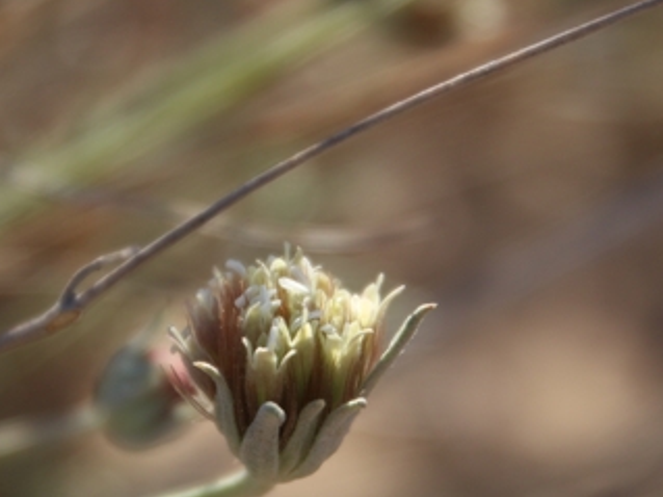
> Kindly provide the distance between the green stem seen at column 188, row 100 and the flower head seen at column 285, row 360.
roughly 64 mm
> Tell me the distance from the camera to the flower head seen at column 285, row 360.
roughly 128 mm
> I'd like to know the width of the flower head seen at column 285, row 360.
roughly 13 mm
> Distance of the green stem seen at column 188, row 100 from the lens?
roughly 187 mm
